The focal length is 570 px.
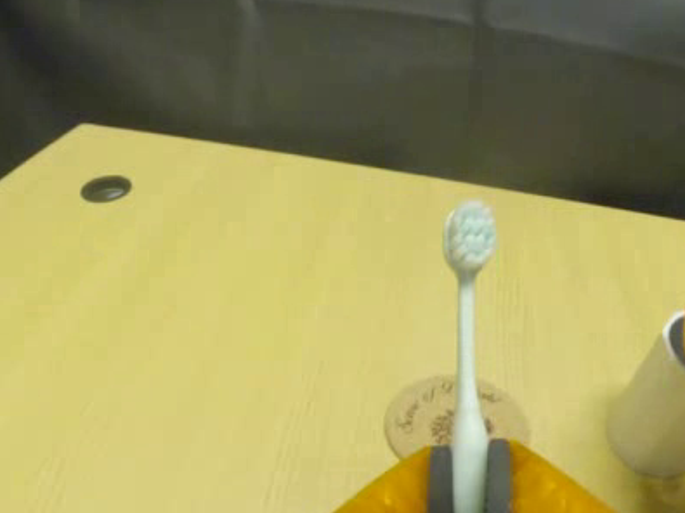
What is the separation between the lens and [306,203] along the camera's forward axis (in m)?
0.613

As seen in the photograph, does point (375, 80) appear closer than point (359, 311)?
No

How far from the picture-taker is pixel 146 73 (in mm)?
863

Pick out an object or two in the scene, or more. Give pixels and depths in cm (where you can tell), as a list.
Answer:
- coaster (455, 416)
- toothbrush (469, 347)
- white cup (663, 413): 28.1 cm

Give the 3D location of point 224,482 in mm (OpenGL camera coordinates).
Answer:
(-77, -152, -304)

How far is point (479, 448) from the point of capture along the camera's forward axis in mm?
132

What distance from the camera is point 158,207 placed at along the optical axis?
58.8 cm

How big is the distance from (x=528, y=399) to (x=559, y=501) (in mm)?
286

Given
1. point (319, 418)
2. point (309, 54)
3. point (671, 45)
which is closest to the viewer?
point (319, 418)

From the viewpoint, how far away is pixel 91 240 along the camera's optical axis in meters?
0.516

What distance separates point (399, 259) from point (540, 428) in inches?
9.17

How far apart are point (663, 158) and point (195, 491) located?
789 mm

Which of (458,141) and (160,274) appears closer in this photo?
(160,274)

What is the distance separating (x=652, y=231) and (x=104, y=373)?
62.5cm

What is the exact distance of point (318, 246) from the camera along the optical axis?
53.5 cm

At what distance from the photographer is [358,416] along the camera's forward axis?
0.356 m

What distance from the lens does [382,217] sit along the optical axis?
1.948 feet

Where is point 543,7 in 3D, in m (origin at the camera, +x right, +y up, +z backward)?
(0.263, 0.394, -0.659)
